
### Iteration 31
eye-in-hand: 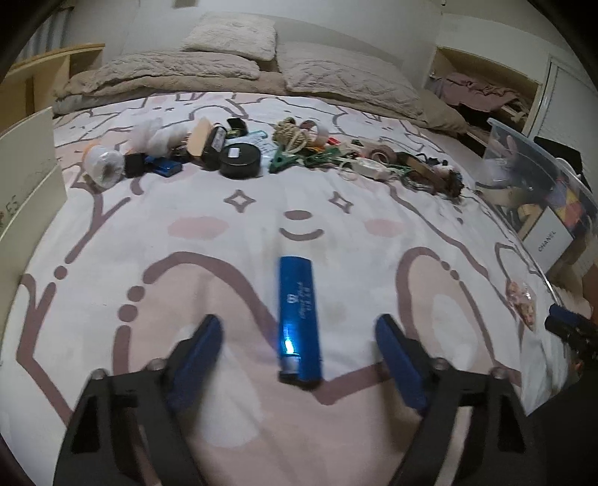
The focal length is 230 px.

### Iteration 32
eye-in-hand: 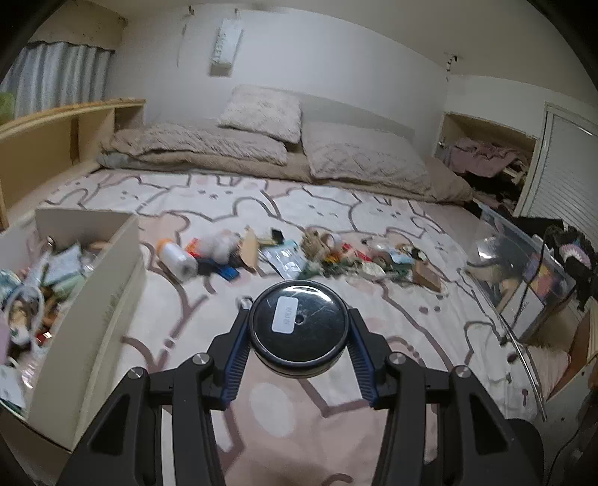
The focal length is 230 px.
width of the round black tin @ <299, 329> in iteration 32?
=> approx. 4.7 cm
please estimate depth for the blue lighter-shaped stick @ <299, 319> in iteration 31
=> approx. 12.0 cm
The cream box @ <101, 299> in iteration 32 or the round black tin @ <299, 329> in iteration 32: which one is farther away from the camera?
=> the cream box
